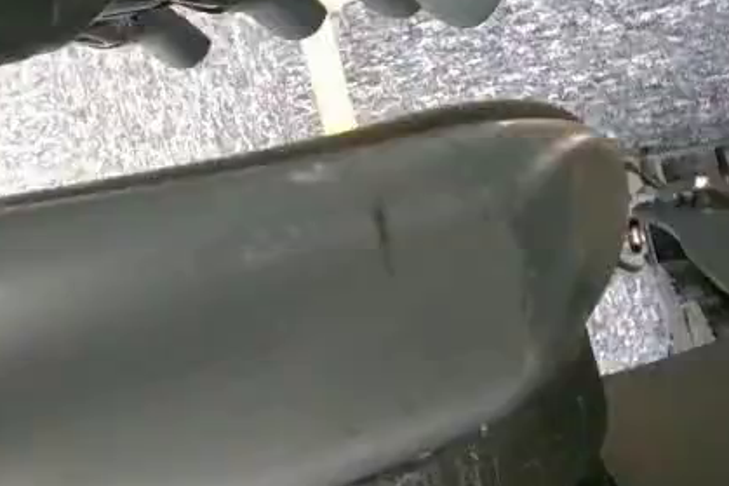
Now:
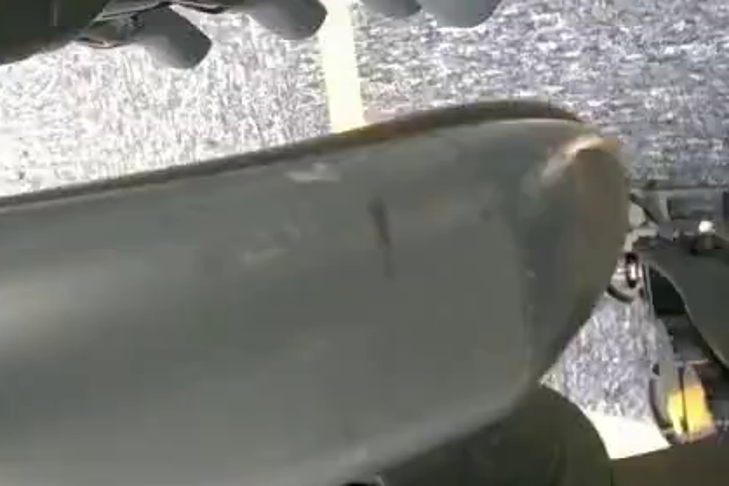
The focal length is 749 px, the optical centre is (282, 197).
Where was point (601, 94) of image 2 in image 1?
[584, 68]
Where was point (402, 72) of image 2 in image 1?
[388, 72]
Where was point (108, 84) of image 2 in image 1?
[104, 121]
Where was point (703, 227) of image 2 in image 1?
[700, 183]
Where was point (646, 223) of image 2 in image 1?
[643, 189]
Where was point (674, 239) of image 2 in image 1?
[673, 201]
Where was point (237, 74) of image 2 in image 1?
[228, 94]
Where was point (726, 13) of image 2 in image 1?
out of view
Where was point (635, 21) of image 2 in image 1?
out of view
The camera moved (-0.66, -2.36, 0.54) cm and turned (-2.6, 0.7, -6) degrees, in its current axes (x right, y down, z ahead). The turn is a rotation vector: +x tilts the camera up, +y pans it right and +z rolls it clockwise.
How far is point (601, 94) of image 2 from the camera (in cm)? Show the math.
Match in image 1: (584, 68)
Lens distortion: small
Without the rotation = (584, 68) rotated by (2.6, -0.7, 6) degrees = (589, 66)
Parallax in y = 66 − 94 = -28 px
Pixels from centre = 66 − 197 = -131 px
Depth = (focal length × move down − pixels from centre × move ahead) / parallax = (749 × (-2.36) − (-131) × 0.54) / (-28) = (-1767.64 − (-70.74)) / (-28) = -1696.9 / (-28) = 60.6 cm
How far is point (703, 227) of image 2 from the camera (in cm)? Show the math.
Match in image 1: (700, 183)
Lens distortion: small
Without the rotation = (700, 183) rotated by (2.6, -0.7, 6) degrees = (689, 192)
Parallax in y = 192 − 227 = -35 px
Pixels from centre = 192 − 197 = -5 px
Depth = (focal length × move down − pixels from centre × move ahead) / parallax = (749 × (-2.36) − (-5) × 0.54) / (-35) = (-1767.64 − (-2.7)) / (-35) = -1764.94 / (-35) = 50.4 cm
